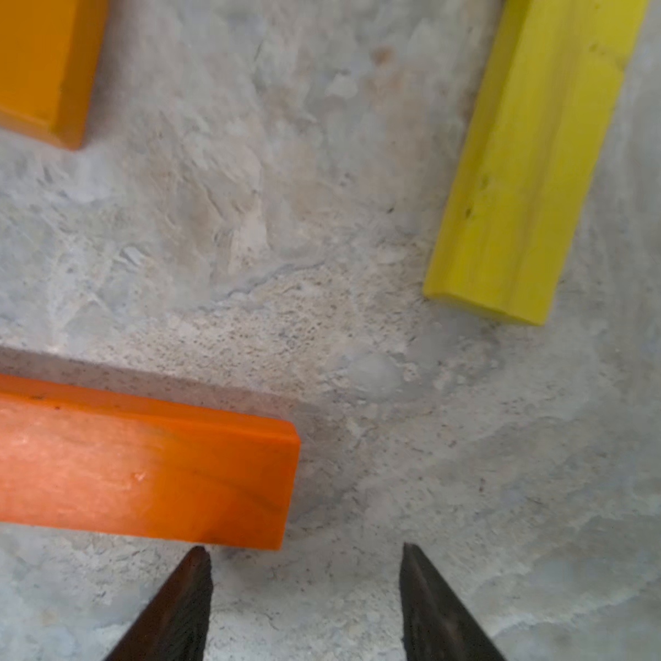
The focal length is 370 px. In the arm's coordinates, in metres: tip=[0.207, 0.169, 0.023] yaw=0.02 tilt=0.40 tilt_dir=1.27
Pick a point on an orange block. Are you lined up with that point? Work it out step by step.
Orange block: pixel (1, 448)
Spot straight below the gripper: (294, 527)
Offset right in the image ≈ -0.067 m
Offset up in the image ≈ 0.030 m
Image right, in the arm's axes = (cos(yaw), sin(yaw)) = (cos(0.02), sin(0.02)) = (1.000, 0.020)
Image up, in the arm's axes = (-sin(yaw), cos(yaw)) = (-0.020, 1.000)
Move = offset right × image right + offset up × image up = -0.067 × (1.000, 0.020) + 0.030 × (-0.020, 1.000) = (-0.068, 0.029) m
New position = tip + move = (0.207, 0.169) + (-0.068, 0.029) = (0.139, 0.198) m
Length of the move = √((-0.068)² + 0.029²) = 0.074 m
Lined up (within 0.02 m)? 0.074 ≥ 0.02, so no
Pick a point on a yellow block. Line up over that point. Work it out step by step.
Yellow block: pixel (563, 44)
Spot straight below the gripper: (294, 527)
Offset right in the image ≈ 0.062 m
Offset up in the image ≈ 0.120 m
Image right, in the arm's axes = (cos(yaw), sin(yaw)) = (cos(0.02), sin(0.02)) = (1.000, 0.020)
Image up, in the arm's axes = (-sin(yaw), cos(yaw)) = (-0.020, 1.000)
Move = offset right × image right + offset up × image up = 0.062 × (1.000, 0.020) + 0.120 × (-0.020, 1.000) = (0.060, 0.121) m
New position = tip + move = (0.207, 0.169) + (0.060, 0.121) = (0.267, 0.290) m
Length of the move = √(0.060² + 0.121²) = 0.135 m
Lined up before moving (within 0.02 m)? 0.135 ≥ 0.02, so no
